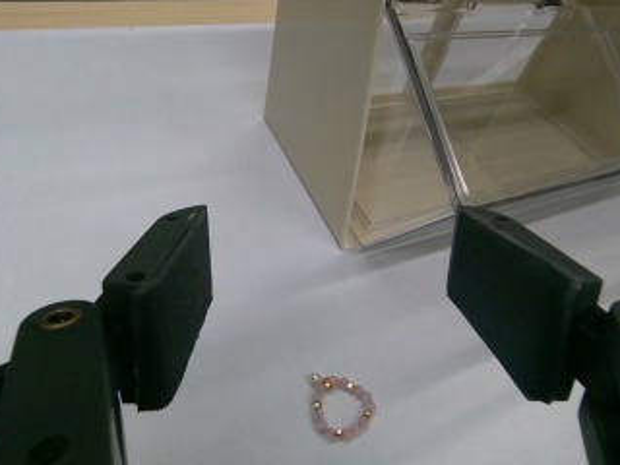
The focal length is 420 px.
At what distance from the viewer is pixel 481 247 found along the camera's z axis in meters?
0.09

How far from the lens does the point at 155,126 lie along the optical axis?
0.28 meters

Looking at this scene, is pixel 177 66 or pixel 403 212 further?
pixel 177 66

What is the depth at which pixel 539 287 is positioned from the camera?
7.9cm

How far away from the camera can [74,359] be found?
0.195 feet

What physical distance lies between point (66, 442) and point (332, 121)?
19.4 cm

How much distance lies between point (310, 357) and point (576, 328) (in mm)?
135

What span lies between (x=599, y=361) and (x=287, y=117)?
0.748 ft

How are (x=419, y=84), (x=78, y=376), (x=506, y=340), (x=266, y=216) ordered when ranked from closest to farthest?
(x=78, y=376) → (x=506, y=340) → (x=419, y=84) → (x=266, y=216)

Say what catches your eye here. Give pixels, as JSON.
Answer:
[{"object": "small bracelet", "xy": [340, 407]}]

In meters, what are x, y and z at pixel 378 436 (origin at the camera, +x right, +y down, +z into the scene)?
(0.029, 0.086, 0.177)

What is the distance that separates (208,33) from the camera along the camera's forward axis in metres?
0.37

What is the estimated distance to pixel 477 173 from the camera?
0.30 m

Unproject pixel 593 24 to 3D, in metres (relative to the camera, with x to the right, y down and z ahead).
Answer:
(0.148, -0.109, 0.221)

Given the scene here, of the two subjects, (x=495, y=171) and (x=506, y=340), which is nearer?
(x=506, y=340)

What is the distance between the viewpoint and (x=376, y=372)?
196 mm

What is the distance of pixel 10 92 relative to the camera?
10.73 inches

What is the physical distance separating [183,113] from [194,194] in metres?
0.08
